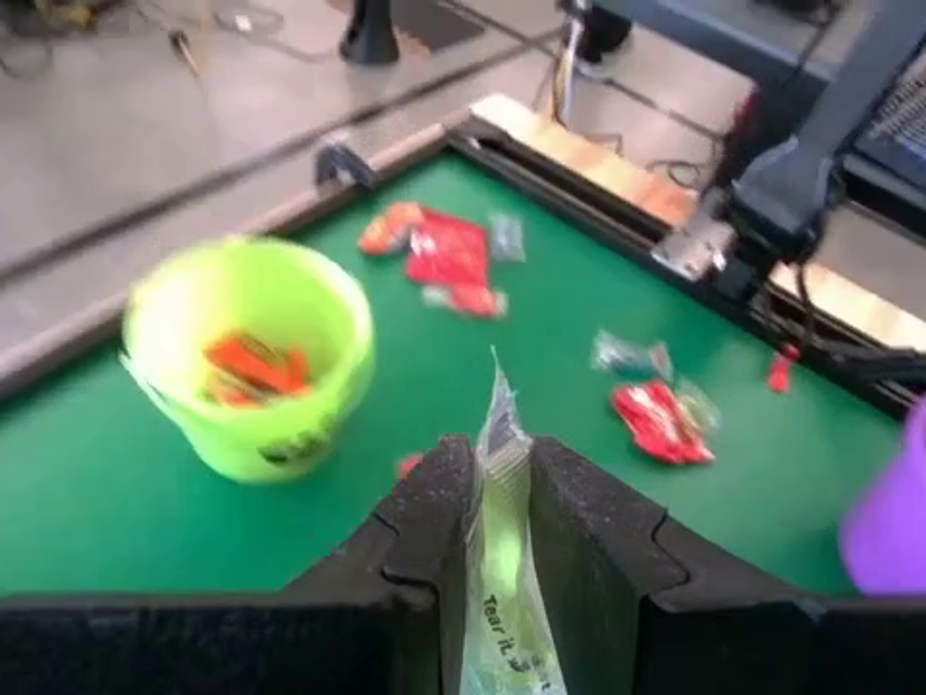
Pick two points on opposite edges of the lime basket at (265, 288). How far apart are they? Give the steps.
Actual size ≈ 14.9 cm
Edges: (178, 424), (336, 266)
Apparent size = √((336 − 178)² + (424 − 266)²) = 223 px
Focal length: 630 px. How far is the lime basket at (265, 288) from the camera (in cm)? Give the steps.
Depth = focal length × actual size ÷ apparent size = 630 × 14.9 ÷ 223 = 42.1 cm
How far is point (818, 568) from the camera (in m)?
0.47
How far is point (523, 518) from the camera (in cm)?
10.6
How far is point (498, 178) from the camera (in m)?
0.73
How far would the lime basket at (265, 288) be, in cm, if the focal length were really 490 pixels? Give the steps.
Depth = focal length × actual size ÷ apparent size = 490 × 14.9 ÷ 223 = 32.7 cm
